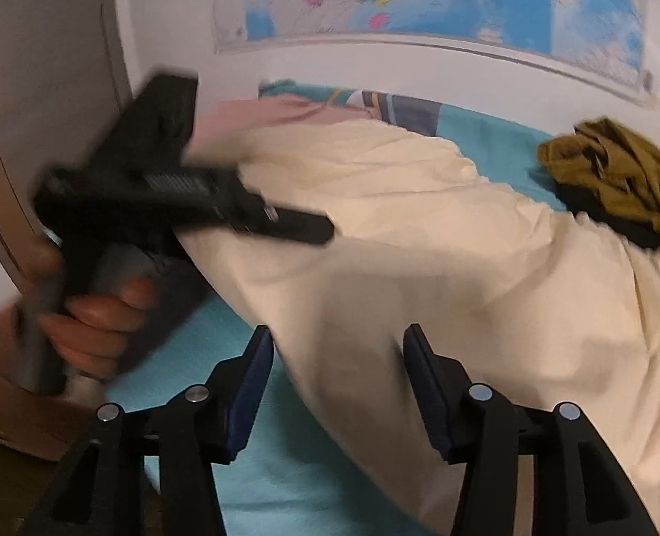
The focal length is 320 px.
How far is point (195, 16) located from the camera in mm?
636

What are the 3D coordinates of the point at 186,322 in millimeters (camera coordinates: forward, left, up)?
(205, 101, -39)

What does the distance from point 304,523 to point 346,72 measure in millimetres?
604

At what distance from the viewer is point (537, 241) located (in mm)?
180

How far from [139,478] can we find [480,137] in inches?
18.89

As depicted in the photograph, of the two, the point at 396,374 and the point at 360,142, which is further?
the point at 360,142

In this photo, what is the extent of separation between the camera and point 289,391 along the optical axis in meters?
0.160

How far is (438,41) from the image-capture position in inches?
14.08

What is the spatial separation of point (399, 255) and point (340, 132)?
171 mm

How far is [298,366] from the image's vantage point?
120mm

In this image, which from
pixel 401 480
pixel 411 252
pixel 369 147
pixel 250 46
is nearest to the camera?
pixel 401 480

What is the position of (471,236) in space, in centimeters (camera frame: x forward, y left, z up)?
(18.2, -8.8, 1.9)

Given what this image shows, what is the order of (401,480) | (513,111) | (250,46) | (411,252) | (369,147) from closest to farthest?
(401,480) < (411,252) < (369,147) < (513,111) < (250,46)

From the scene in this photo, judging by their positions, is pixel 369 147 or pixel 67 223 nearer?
pixel 67 223

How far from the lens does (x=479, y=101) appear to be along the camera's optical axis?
0.375m

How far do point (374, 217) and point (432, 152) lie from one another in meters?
0.098

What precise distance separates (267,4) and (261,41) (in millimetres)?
93

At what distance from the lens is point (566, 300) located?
5.27 inches

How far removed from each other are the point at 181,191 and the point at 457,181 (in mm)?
193

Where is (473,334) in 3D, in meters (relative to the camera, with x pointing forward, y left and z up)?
(0.135, -0.066, -0.031)

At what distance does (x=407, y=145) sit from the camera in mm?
246

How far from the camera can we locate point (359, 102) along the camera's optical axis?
493 mm

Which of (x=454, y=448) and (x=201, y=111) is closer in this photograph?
(x=454, y=448)
